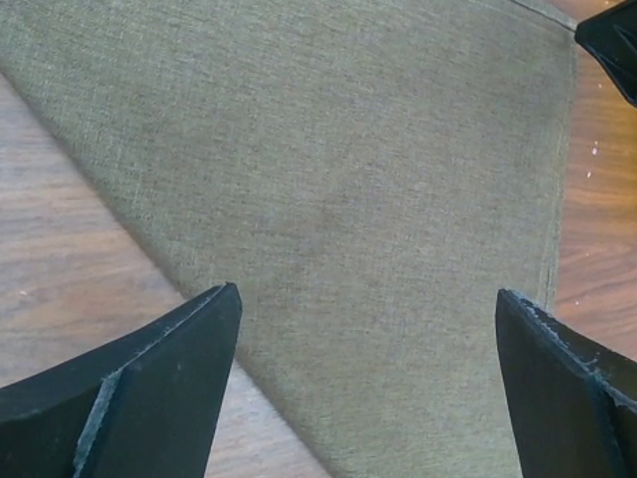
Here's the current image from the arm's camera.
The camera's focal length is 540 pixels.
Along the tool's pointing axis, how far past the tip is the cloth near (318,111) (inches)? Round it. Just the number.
6

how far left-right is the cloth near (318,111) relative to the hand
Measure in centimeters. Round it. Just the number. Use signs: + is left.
+3

